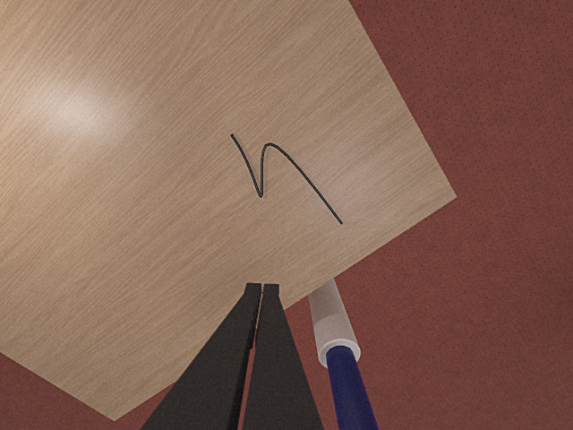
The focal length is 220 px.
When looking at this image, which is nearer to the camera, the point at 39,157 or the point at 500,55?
the point at 39,157

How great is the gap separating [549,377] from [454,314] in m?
1.09

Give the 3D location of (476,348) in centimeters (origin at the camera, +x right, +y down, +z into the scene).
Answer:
(139.0, 97.1, 159.0)

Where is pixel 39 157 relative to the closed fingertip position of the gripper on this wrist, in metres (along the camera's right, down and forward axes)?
(-0.376, -0.134, 0.218)

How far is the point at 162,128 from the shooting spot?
1.094 feet

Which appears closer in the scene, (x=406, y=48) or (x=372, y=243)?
(x=372, y=243)

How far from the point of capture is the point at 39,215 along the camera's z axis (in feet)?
1.23

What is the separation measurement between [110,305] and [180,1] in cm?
53.0

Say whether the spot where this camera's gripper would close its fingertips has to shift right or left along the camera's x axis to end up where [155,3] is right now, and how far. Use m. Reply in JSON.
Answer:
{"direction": "left", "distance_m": 0.158}

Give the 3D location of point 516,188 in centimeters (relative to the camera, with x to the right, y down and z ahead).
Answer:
(128.3, -14.8, 121.6)

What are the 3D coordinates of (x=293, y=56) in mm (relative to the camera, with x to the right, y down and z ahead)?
(9, -222, 306)

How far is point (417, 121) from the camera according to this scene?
3.605 ft

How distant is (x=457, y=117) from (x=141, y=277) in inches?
57.49

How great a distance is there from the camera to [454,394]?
1.75m

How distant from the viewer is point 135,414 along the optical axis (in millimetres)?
1769

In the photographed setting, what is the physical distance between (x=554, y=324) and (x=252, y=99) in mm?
2468

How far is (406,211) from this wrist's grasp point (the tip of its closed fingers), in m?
0.34

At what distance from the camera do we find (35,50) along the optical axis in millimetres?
300

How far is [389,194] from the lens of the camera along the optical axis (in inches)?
14.61

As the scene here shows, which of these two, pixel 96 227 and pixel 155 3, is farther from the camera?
pixel 96 227

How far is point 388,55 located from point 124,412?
1.57 metres

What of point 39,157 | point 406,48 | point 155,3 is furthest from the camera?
point 406,48

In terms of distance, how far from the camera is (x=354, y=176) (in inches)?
14.18

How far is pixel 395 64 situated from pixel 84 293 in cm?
138.0

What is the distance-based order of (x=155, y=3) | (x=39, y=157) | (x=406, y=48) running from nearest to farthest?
(x=155, y=3) → (x=39, y=157) → (x=406, y=48)

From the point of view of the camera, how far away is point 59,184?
0.36 meters
